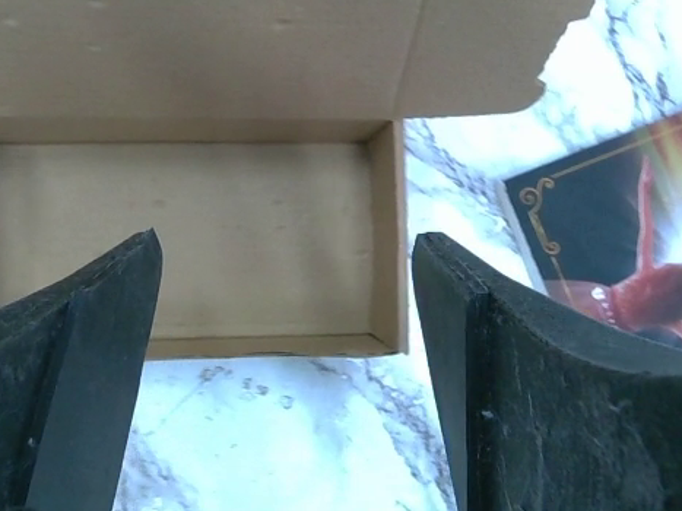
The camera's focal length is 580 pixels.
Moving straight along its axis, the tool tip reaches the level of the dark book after 6.5 cm.
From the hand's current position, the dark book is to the right.
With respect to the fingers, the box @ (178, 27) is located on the left.
